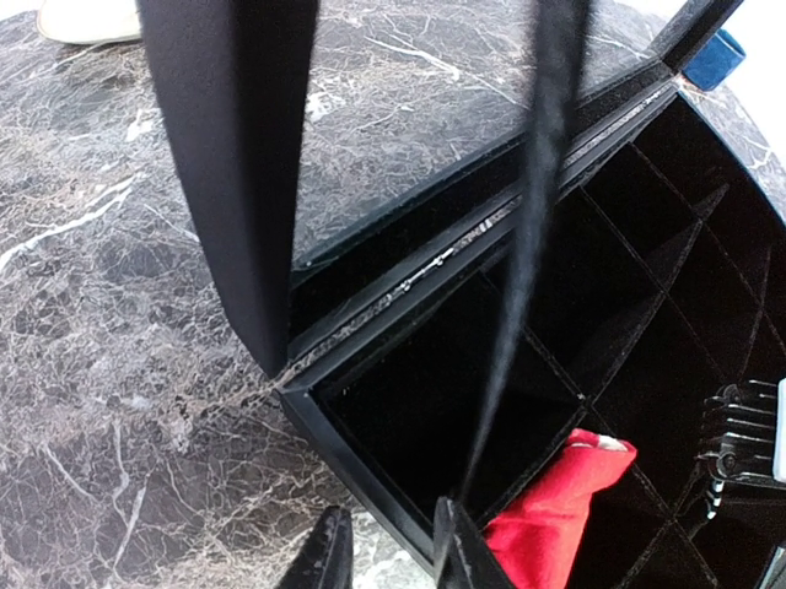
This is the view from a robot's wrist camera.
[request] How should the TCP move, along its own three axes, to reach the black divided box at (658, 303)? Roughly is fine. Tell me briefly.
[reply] It needs 14 cm to the right, 1 cm up and 10 cm forward.
